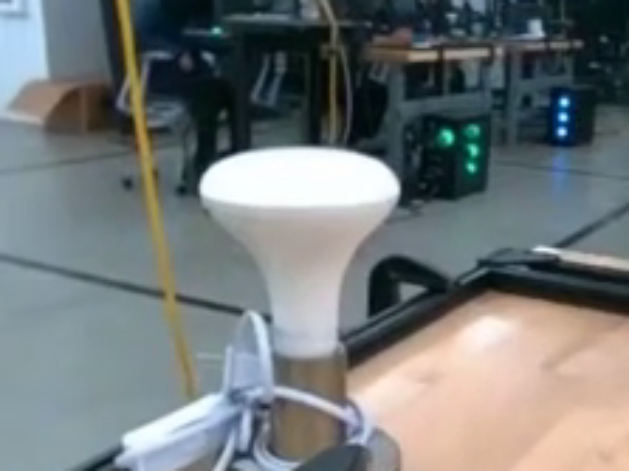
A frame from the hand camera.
**what depth is point (619, 57) at**
About 5.75 metres

**Of point (410, 21) and point (238, 274), is the latter farther from the camera?**
No

**I'd like the distance from the camera to point (102, 136).**
About 6.46 metres

**what is distance of point (503, 328) to the camera**
About 0.73 metres

**If you stretched a string from point (390, 277) straight to point (410, 21), how long would it be?**
About 4.61 metres

**Point (390, 277) — depth?**
About 0.80 metres

**Any idea how far point (503, 328) is from point (238, 274)?**
About 3.19 metres

